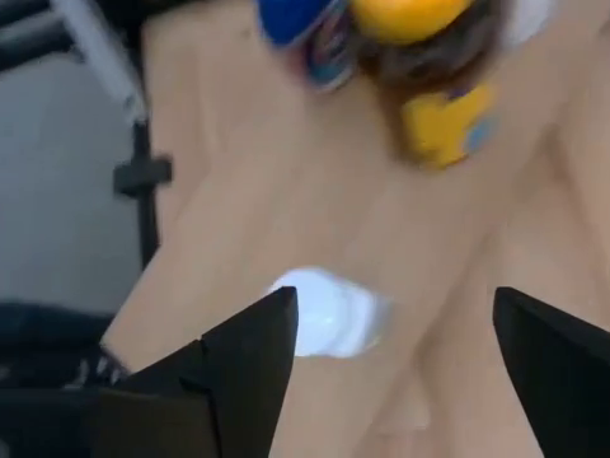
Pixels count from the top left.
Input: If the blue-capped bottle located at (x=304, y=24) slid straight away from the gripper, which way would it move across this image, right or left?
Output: Left.
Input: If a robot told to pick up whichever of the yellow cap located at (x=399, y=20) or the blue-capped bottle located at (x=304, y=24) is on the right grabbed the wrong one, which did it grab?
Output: The blue-capped bottle.
